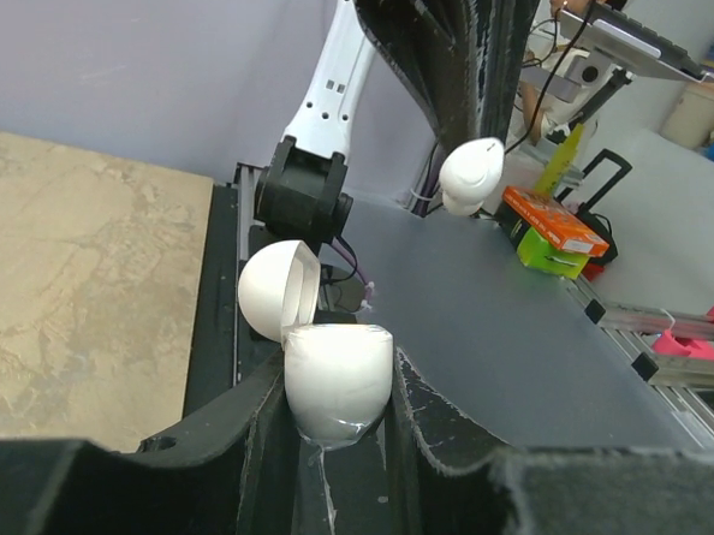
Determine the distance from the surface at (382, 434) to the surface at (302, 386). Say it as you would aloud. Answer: Thirty centimetres
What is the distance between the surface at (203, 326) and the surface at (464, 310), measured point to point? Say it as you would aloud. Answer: Thirty-two centimetres
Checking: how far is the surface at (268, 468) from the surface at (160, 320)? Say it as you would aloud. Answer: Thirty-seven centimetres
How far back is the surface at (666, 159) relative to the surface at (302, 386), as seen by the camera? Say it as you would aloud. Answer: Two hundred fifteen centimetres
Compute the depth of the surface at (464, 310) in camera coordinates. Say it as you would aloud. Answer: Fifty-nine centimetres
